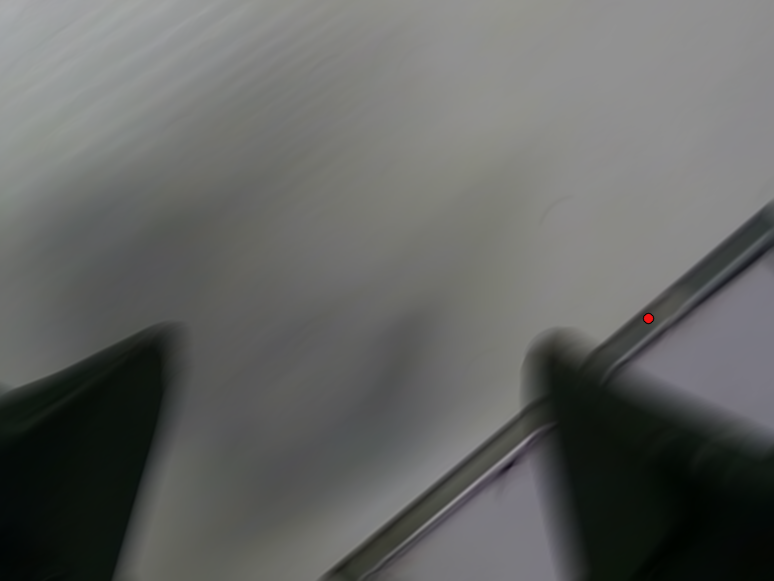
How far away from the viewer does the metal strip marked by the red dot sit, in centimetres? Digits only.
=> 26.0
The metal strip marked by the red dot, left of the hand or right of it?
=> right
